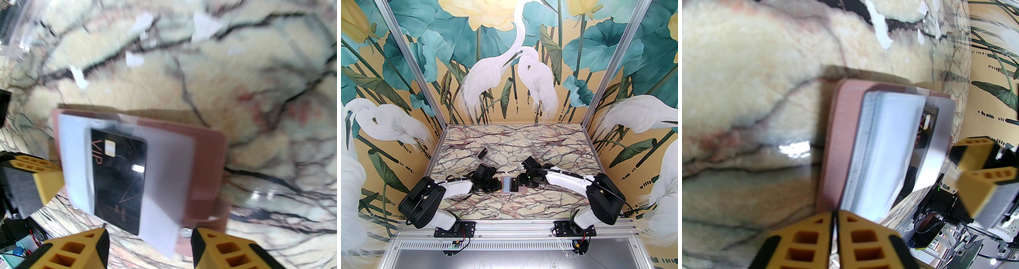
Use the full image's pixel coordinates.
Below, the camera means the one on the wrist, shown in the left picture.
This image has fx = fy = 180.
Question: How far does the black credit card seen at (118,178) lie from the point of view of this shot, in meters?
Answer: 0.124 meters.

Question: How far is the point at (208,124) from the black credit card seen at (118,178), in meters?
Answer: 0.073 meters.

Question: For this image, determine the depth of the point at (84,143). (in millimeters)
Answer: 133 millimeters.

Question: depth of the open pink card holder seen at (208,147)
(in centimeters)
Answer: 9.6 centimeters.

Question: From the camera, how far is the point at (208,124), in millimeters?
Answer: 106 millimeters.

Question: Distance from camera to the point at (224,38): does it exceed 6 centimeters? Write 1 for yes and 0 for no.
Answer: 1

